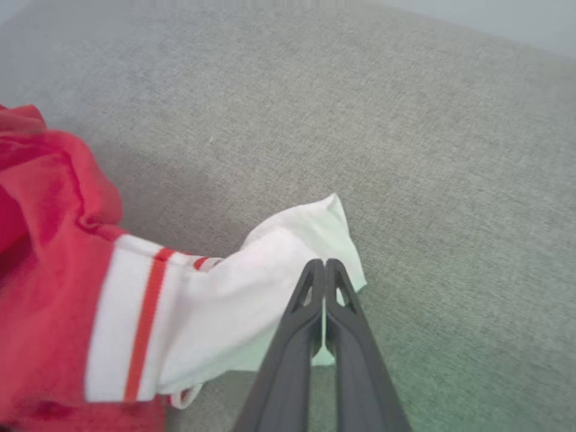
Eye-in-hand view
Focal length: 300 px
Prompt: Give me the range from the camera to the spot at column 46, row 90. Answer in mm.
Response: 251 millimetres

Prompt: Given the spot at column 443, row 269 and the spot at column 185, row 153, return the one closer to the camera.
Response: the spot at column 443, row 269

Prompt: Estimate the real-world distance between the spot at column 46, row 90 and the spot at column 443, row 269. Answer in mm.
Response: 314 millimetres

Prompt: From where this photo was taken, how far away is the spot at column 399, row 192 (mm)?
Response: 147 millimetres

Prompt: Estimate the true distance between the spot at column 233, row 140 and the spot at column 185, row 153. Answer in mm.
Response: 30 millimetres

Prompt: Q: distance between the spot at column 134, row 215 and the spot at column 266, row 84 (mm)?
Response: 116 millimetres

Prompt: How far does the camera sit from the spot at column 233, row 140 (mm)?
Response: 185 millimetres

